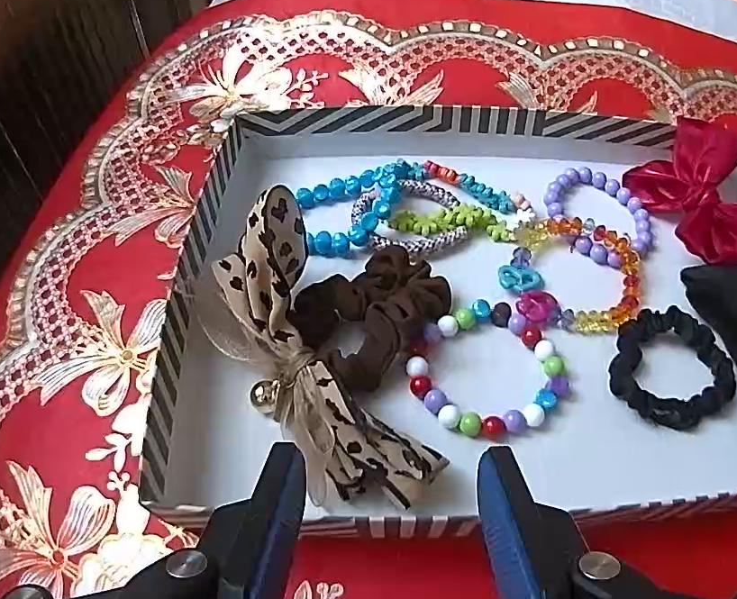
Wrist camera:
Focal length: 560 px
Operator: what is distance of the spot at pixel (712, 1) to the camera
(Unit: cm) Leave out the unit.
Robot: 35.2
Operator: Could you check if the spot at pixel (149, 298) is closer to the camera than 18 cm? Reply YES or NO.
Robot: NO
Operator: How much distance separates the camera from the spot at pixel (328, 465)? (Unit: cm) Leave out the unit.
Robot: 20.0
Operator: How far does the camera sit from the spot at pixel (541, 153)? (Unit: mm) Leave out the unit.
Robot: 320
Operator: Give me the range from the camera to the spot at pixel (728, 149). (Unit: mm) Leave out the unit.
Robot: 274
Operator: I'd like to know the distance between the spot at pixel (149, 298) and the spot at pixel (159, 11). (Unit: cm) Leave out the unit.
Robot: 51.7
